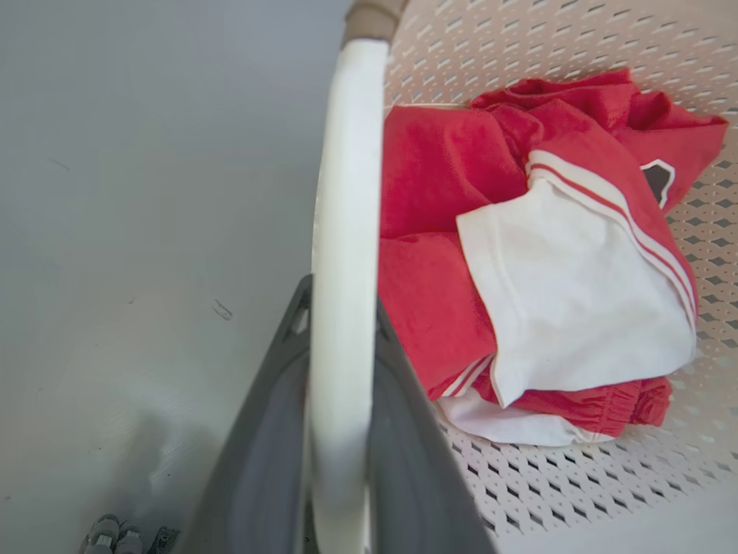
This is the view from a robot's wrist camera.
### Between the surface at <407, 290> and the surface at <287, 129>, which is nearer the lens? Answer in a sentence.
Pretty sure it's the surface at <407, 290>.

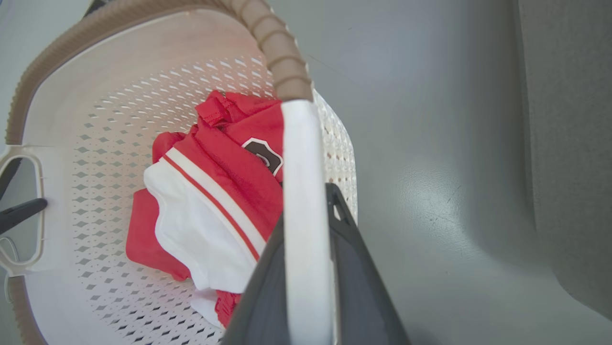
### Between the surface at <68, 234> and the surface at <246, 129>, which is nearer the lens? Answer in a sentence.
Pretty sure it's the surface at <246, 129>.

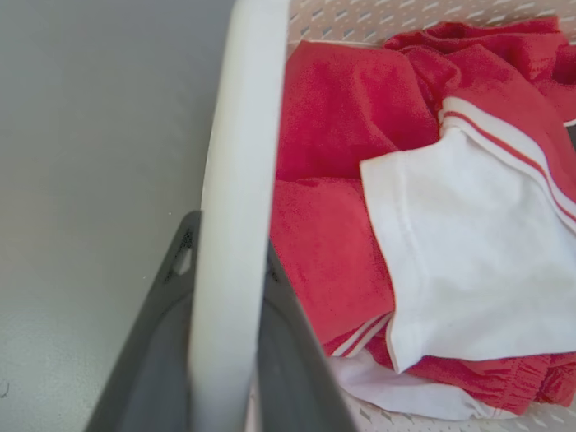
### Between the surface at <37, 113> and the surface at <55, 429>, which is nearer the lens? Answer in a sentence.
Pretty sure it's the surface at <37, 113>.

